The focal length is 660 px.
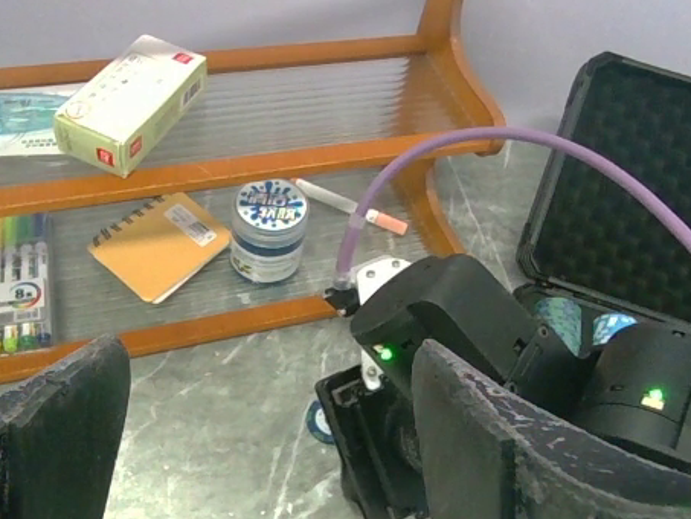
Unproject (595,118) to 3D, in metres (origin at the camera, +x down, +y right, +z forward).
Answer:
(-0.125, 0.220, 0.600)

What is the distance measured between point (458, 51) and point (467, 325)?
1.146 feet

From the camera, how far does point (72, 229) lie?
22.74 inches

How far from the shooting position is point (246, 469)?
1.604ft

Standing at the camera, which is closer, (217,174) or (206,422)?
(217,174)

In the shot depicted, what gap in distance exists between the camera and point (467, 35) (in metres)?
0.702

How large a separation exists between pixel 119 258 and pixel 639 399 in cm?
43.1

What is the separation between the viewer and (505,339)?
11.63 inches

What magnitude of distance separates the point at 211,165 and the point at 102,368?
35.2 centimetres

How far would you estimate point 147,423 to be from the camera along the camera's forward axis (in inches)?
19.53

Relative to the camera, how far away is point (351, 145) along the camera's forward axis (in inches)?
19.74

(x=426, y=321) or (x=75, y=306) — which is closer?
(x=426, y=321)

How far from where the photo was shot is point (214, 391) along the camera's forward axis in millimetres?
523

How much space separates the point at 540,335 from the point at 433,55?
1.155 feet

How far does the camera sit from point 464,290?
0.291 m

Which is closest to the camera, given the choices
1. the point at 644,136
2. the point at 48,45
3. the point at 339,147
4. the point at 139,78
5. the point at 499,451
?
the point at 499,451

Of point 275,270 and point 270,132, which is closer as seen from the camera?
point 270,132

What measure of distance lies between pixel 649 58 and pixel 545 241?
0.940 ft

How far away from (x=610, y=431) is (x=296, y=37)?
53.9 centimetres

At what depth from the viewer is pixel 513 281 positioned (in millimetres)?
655

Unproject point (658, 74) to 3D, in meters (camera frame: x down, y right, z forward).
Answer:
(-0.162, 0.272, 0.596)

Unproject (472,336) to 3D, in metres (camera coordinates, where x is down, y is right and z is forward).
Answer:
(0.033, 0.053, 0.285)

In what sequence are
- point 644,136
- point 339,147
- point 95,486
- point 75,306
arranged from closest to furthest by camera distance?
1. point 95,486
2. point 339,147
3. point 75,306
4. point 644,136
